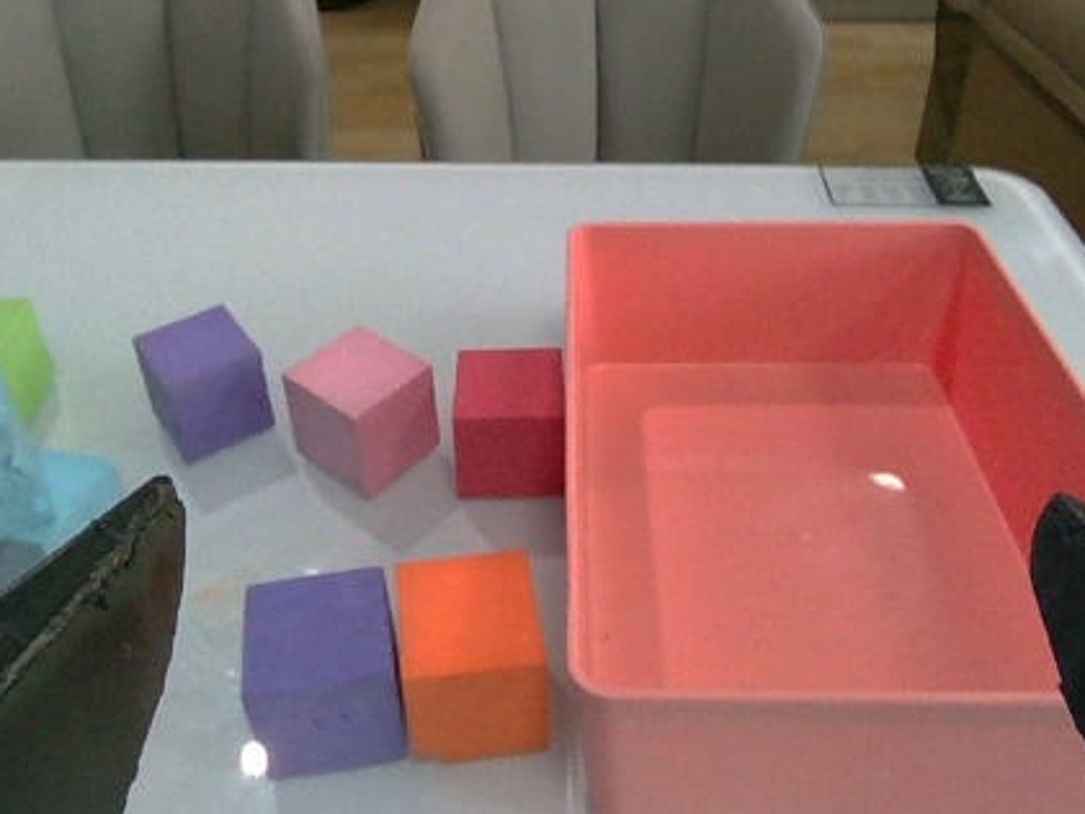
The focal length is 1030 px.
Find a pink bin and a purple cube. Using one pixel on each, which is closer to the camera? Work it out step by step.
Pink bin: pixel (828, 421), depth: about 62.8 cm
Purple cube: pixel (320, 642), depth: about 42.8 cm
Depths: 42.8 < 62.8
Closer to the camera: purple cube
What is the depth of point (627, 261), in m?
0.637
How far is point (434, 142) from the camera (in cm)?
104.2
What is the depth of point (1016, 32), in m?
1.486
